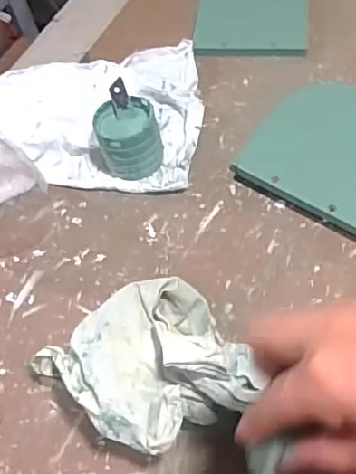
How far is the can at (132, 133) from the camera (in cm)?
58.3
